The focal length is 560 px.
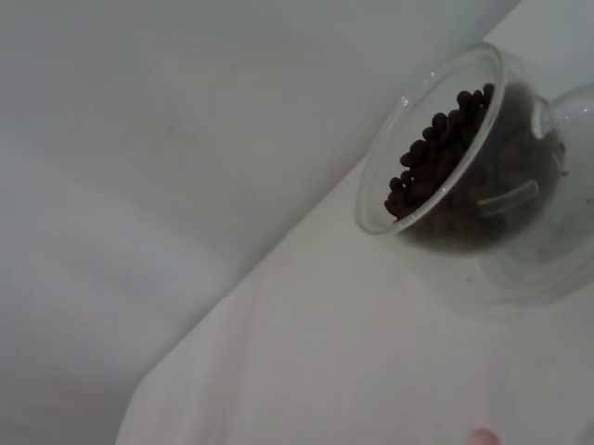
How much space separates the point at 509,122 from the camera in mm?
205

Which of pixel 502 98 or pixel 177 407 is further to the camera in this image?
pixel 177 407

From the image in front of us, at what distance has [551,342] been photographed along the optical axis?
0.753 ft

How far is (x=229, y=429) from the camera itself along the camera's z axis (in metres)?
0.492

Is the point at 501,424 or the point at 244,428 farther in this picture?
the point at 244,428

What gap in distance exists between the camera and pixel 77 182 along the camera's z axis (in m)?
0.577

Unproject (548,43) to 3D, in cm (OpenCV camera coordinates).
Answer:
(14.6, -10.8, 33.8)

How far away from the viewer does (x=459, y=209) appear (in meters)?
0.211

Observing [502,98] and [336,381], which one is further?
[336,381]

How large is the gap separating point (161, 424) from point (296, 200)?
333mm

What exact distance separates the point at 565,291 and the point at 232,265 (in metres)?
0.475

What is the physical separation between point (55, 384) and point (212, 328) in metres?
0.380

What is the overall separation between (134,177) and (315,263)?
0.699ft

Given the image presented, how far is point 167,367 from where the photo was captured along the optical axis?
80.2 centimetres

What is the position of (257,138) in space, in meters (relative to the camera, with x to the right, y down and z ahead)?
(-0.043, -0.080, 0.525)

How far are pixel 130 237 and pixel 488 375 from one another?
1.577 feet

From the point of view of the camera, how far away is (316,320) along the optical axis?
43.6 cm

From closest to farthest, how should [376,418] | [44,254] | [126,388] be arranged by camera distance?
1. [376,418]
2. [44,254]
3. [126,388]

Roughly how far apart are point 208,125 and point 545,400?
1.254ft

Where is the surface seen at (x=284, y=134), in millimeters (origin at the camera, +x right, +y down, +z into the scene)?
(-17, -83, 520)

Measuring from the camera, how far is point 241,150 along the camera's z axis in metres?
0.536

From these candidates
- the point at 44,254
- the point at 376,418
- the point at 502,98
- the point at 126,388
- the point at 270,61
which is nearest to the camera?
the point at 502,98

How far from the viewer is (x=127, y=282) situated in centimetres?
70.2
